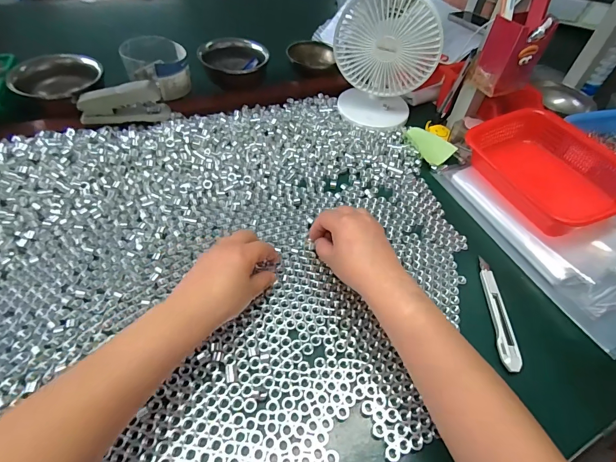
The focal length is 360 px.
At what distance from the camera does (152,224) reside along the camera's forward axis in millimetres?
465

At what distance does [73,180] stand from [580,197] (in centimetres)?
66.5

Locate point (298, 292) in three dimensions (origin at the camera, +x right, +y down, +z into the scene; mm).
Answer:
(-10, 71, 416)

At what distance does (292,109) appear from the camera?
62.8cm

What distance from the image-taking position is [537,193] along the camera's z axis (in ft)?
1.547

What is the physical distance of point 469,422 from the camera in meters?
0.273

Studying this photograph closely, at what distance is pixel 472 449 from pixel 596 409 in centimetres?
17.8

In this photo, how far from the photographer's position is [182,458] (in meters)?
0.314

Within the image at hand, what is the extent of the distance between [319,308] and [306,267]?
56 millimetres

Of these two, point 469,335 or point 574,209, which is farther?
point 574,209

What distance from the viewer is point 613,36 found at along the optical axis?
23.68 inches

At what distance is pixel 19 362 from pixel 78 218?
176 mm

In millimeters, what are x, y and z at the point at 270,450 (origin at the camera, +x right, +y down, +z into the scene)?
(-32, 190, 319)

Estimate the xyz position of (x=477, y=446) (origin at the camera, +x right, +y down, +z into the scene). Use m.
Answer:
(0.128, 0.161, 0.266)

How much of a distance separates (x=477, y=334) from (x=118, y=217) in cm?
46.0

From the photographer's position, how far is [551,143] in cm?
52.9

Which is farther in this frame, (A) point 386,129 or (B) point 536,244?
(A) point 386,129

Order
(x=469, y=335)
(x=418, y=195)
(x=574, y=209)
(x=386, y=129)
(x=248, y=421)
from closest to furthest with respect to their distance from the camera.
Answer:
(x=248, y=421) → (x=469, y=335) → (x=574, y=209) → (x=418, y=195) → (x=386, y=129)

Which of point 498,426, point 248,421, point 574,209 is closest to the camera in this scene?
point 498,426

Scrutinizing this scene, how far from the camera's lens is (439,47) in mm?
518

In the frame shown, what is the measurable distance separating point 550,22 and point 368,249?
0.409 m

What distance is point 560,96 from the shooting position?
2.200 feet

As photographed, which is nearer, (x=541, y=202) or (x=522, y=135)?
(x=541, y=202)
